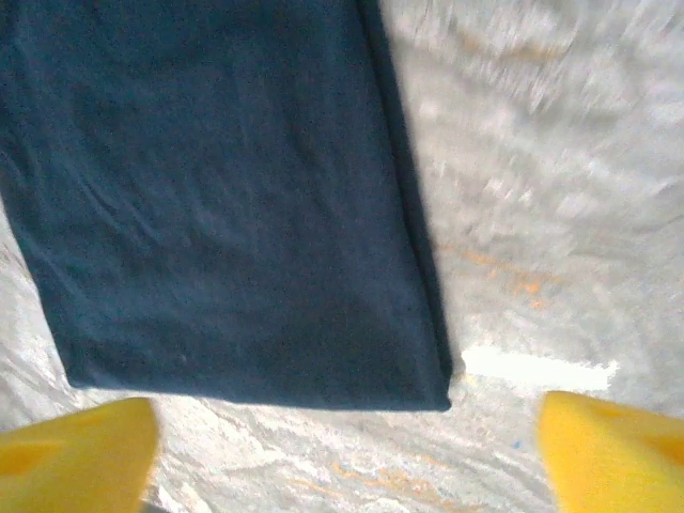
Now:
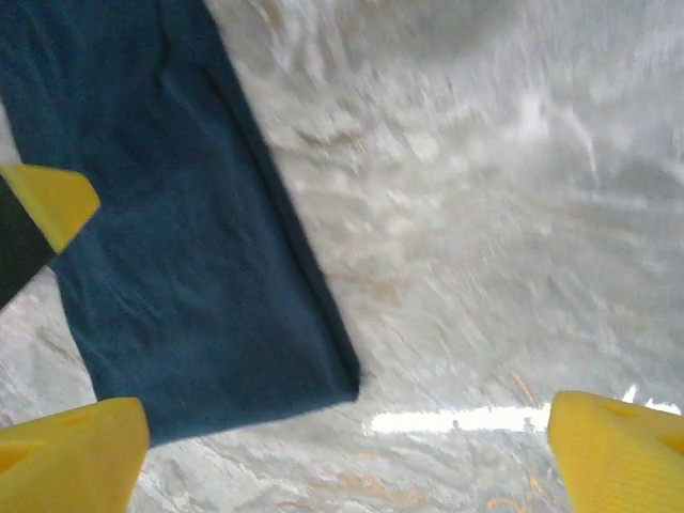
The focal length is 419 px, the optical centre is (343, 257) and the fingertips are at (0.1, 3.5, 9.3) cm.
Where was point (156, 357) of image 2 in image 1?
[146, 291]
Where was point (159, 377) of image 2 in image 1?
[148, 316]
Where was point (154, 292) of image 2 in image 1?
[156, 206]
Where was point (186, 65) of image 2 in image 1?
out of view
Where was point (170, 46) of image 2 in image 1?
out of view
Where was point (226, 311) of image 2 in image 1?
[271, 258]
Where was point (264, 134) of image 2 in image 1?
[387, 12]
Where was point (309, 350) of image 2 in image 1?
[395, 338]
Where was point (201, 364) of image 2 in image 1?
[219, 317]
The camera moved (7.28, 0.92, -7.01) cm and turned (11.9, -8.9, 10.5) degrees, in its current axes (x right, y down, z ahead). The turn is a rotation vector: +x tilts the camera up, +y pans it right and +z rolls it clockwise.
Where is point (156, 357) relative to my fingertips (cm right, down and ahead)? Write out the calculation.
In image 1: (146, 291)
Lens distortion: small
With the camera's turn undone = (146, 291) rotated by (-11.9, 8.9, -10.5) degrees = (230, 406)
Parallax in x = 230 − 156 = 74 px
Pixels from centre = 230 − 343 = -113 px
Depth = (focal length × move right − pixels from centre × move ahead) ÷ parallax = (419 × 7.28 − (-113) × (-7.01)) ÷ 74 = (3050.32 − 792.13) ÷ 74 = 2258.19 ÷ 74 = 30.5 cm
Right of the camera = (x − centre x) × depth ÷ focal length = (156 − 343) × 30.5 ÷ 419 = -13.6 cm
Down from the camera = (y − centre y) × depth ÷ focal length = (357 − 257) × 30.5 ÷ 419 = 7.3 cm
Offset = (right, down, depth) − fingertips = (-13.6, 7.3, 30.5) − (0.1, 3.5, 9.3) = (-13.7, 3.8, 21.2) cm
Between the fingers? no
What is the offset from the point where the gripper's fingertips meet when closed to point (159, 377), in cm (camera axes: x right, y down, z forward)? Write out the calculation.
In image 1: (148, 316)
Lens distortion: small
With the camera's turn undone = (148, 316) rotated by (-11.9, 8.9, -10.5) degrees = (235, 432)
Parallax in x = 235 − 159 = 76 px
Pixels from centre = 235 − 343 = -108 px
Depth = (focal length × move right − pixels from centre × move ahead) ÷ parallax = (419 × 7.28 − (-108) × (-7.01)) ÷ 76 = (3050.32 − 757.08) ÷ 76 = 2293.24 ÷ 76 = 30.2 cm
Right of the camera ≈ -13.3 cm
Down from the camera ≈ 8.8 cm
Offset = (right, down, depth) − fingertips = (-13.3, 8.8, 30.2) − (0.1, 3.5, 9.3) = (-13.4, 5.3, 20.9) cm
Between the fingers? no
